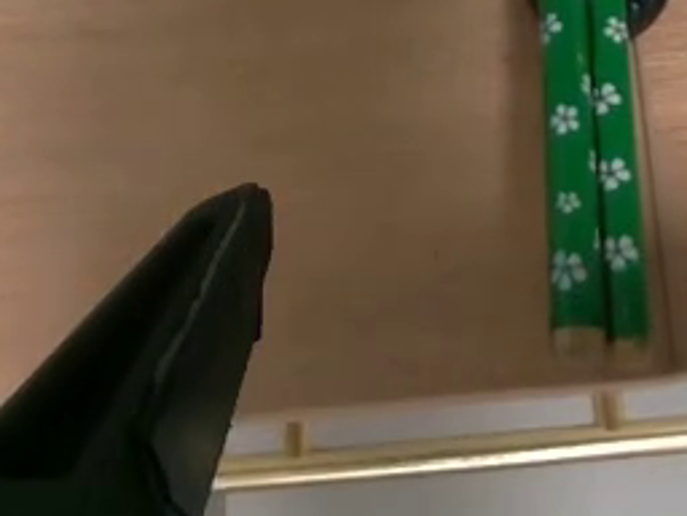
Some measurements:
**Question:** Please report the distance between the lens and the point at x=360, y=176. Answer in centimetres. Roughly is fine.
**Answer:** Approximately 16 cm.

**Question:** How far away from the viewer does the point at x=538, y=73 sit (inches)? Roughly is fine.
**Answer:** Approximately 6 in.

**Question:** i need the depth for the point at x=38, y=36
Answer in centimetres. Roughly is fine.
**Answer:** Approximately 18 cm.

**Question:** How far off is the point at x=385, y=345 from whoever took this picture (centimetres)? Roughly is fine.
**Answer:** Approximately 15 cm.

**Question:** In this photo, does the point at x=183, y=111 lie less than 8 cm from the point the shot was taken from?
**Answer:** No.

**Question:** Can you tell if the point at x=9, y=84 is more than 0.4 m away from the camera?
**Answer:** No.

